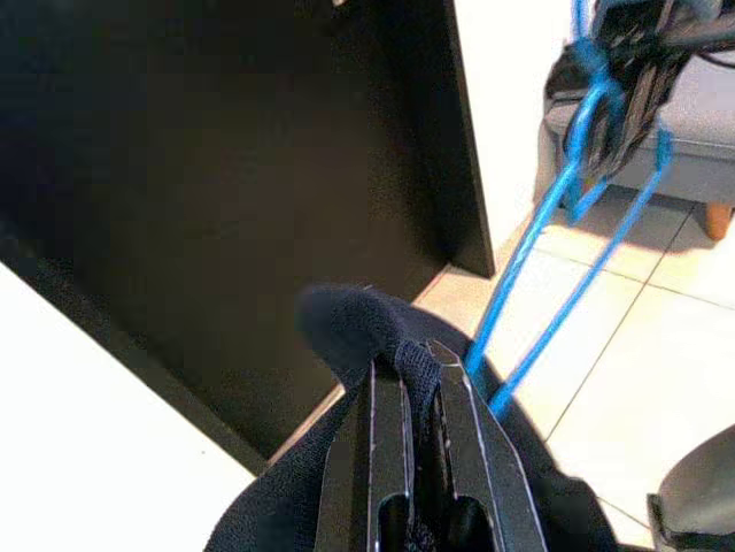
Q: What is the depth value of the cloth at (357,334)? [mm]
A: Roughly 112 mm
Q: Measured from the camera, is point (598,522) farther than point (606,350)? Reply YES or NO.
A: NO
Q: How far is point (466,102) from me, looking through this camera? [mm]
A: Roughly 936 mm
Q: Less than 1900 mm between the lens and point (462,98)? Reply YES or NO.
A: YES
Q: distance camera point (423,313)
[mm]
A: Roughly 117 mm
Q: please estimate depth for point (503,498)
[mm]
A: Roughly 66 mm
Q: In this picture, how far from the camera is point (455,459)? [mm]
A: Roughly 69 mm
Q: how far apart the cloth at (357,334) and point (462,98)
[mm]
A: Roughly 906 mm
